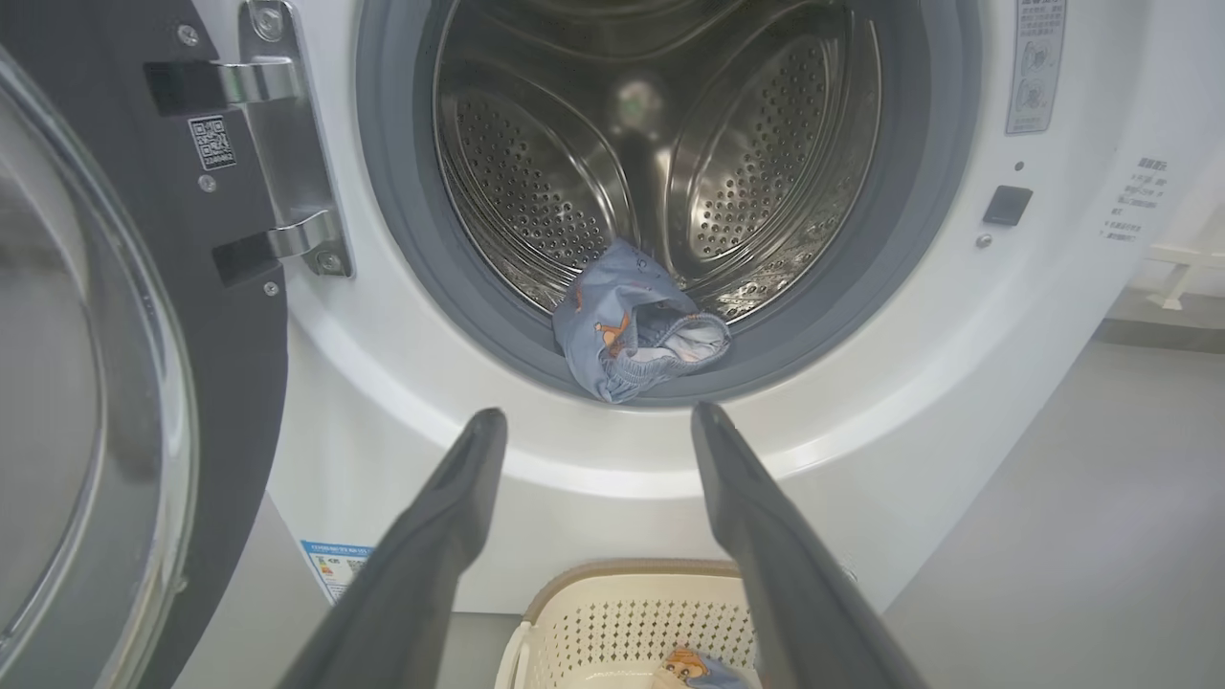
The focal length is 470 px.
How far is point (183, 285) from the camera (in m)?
0.197
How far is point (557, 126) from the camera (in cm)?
57.7
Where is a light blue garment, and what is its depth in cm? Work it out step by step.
Position in the image: (635, 336)
Endpoints: (572, 283), (678, 376)
Size in the image = sqrt((678 - 572)^2 + (376 - 283)^2) = 141 px
True size ≈ 10.5 cm
Distance = focal length * true size / size in the image = 470 * 10.5 / 141 = 35.0 cm
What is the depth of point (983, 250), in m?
0.285
